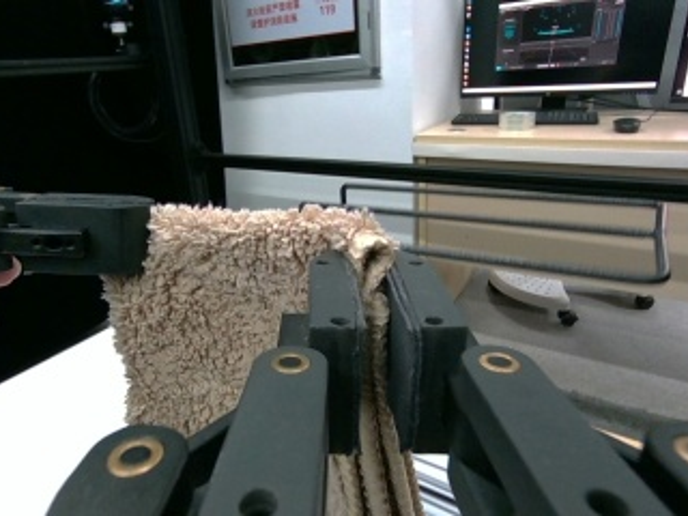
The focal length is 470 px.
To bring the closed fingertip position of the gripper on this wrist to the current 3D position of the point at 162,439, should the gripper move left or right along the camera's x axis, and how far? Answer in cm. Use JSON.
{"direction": "left", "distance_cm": 2.7}

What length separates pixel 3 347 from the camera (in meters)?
1.412

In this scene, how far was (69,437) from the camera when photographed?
1.577 ft

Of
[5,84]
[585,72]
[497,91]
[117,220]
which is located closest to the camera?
[117,220]

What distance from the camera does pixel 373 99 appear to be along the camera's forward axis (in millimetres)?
1466

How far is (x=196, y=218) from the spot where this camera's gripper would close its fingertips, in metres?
0.076

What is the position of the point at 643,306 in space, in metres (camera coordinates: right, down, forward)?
(1.160, 0.188, 1.851)

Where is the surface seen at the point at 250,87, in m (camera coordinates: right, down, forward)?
(-0.342, -0.623, 1.687)

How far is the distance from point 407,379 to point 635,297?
7.196ft

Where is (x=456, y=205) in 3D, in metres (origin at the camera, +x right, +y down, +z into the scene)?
(0.358, -0.168, 1.508)

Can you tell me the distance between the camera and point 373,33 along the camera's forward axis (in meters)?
1.376

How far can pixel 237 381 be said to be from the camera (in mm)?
162

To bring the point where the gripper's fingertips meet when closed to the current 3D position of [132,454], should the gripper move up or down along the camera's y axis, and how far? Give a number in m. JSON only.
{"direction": "down", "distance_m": 0.017}

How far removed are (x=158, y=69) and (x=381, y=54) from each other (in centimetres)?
69.7

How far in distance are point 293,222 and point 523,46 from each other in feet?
5.691

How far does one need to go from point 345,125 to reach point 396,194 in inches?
11.32

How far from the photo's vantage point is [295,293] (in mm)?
136

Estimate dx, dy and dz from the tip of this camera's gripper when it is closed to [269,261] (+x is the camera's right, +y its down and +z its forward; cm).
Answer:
(-2.6, -0.5, 2.5)

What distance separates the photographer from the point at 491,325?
71.12 inches

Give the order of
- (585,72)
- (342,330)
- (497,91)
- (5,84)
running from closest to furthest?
1. (342,330)
2. (5,84)
3. (585,72)
4. (497,91)

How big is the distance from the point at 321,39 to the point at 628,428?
143.6 cm

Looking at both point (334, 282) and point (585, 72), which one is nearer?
point (334, 282)

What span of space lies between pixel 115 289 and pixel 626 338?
1868mm

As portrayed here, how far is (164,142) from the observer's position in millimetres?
1644

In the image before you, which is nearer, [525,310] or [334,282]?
[334,282]

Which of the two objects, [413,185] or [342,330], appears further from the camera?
[413,185]

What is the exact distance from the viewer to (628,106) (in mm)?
1539
